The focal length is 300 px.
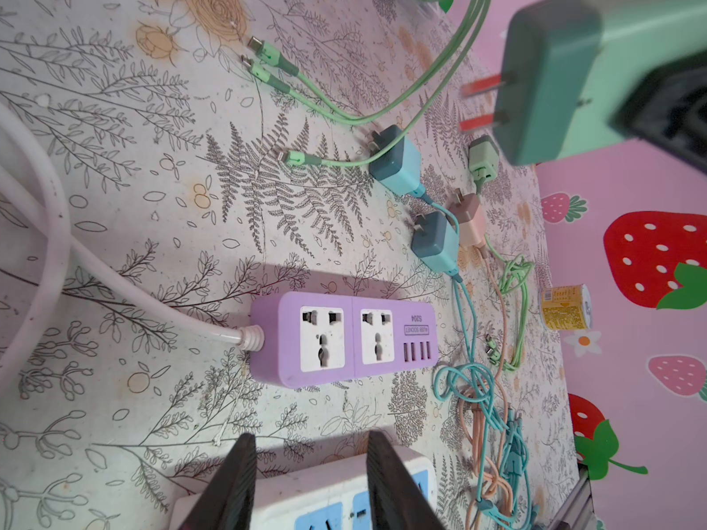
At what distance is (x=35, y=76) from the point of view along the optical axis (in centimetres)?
11.4

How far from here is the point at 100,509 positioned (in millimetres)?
107

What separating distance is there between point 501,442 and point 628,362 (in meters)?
0.455

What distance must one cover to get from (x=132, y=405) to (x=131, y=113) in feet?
0.441

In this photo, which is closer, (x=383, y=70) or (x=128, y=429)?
(x=128, y=429)

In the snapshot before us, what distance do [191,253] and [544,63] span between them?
0.159 metres

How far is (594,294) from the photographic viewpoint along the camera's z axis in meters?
0.701

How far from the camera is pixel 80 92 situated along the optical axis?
0.126 meters

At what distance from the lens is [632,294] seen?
26.10 inches

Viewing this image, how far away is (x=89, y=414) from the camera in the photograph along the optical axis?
0.359 ft

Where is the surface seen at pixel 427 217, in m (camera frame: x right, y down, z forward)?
(0.071, -0.044, 0.314)

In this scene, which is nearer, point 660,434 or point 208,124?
point 208,124

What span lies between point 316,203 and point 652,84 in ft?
0.560

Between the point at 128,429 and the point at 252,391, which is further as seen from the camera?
the point at 252,391

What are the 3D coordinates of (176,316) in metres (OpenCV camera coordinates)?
(-0.087, 0.024, 0.133)

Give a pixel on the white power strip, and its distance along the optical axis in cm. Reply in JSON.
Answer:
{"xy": [315, 486], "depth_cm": 15.8}

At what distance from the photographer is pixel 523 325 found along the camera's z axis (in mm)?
492

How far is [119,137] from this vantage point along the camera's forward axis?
13.5 cm
